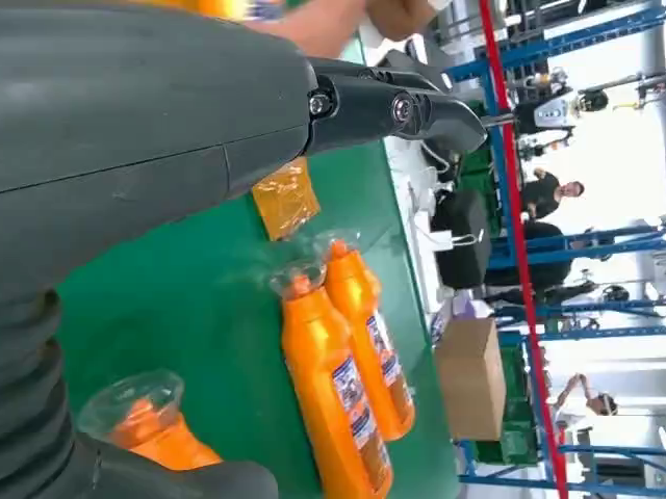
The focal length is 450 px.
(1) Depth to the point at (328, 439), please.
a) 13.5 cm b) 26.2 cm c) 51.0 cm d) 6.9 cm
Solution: c
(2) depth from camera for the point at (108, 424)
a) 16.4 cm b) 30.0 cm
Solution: b
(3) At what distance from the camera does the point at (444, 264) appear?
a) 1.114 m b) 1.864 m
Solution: a
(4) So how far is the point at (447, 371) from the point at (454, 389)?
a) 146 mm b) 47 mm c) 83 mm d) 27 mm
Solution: b
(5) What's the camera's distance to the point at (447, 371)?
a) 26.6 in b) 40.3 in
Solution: b
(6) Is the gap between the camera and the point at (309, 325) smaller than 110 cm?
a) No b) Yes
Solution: b
